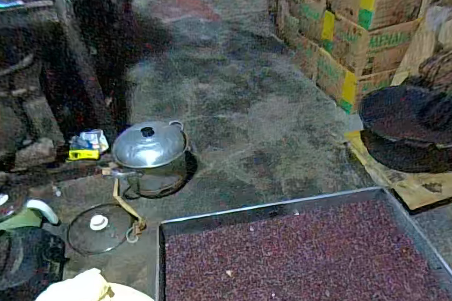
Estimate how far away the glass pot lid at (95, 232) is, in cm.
119.9
